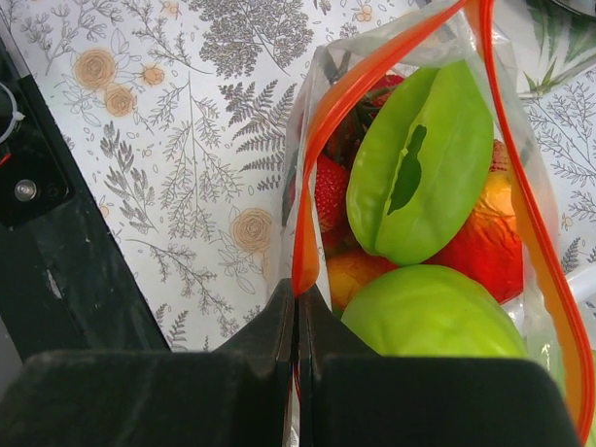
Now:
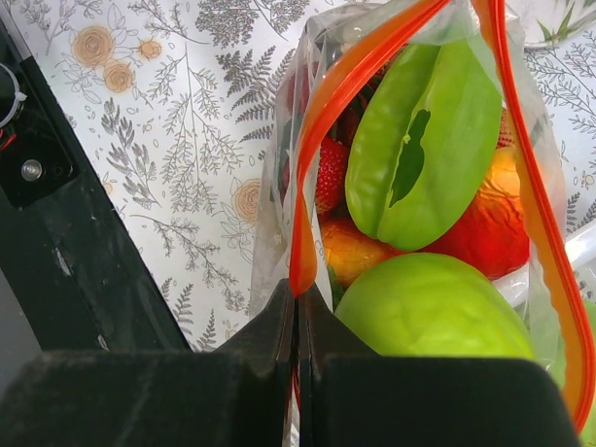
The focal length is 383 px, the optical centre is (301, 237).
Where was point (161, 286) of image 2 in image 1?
[156, 311]
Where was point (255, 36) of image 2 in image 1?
[258, 69]
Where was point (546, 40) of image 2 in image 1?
[532, 91]
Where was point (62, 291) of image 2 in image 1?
[52, 314]
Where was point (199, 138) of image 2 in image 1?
[199, 166]
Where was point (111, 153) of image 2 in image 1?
[109, 176]
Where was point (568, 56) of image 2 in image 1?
[550, 106]
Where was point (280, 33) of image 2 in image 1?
[283, 68]
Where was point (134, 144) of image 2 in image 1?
[133, 168]
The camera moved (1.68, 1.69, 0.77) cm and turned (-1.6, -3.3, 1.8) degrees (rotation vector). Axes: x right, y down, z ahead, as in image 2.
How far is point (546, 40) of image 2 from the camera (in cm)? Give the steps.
Same point in image 1: (532, 91)
Lens distortion: small
Corrected for the turn = (532, 91) rotated by (1.6, 3.3, -1.8) degrees = (561, 65)
Disparity in y = 65 - 40 = 25 px
Pixels from centre = 65 - 237 = -172 px
Depth = (focal length * move down - pixels from centre * move ahead) / disparity = (383 * 1.69 - (-172) * 0.77) / 25 = (647.27 - (-132.44)) / 25 = 779.71 / 25 = 31.2 cm
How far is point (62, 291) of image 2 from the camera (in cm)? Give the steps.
Same point in image 1: (52, 314)
Lens distortion: small
Corrected for the turn = (52, 314) rotated by (1.6, 3.3, -1.8) degrees = (86, 308)
Disparity in x = 86 - 62 = 24 px
Pixels from centre = 86 - 301 = -215 px
Depth = (focal length * move right - pixels from centre * move ahead) / disparity = (383 * 1.68 - (-215) * 0.77) / 24 = (643.44 - (-165.55)) / 24 = 808.99 / 24 = 33.7 cm
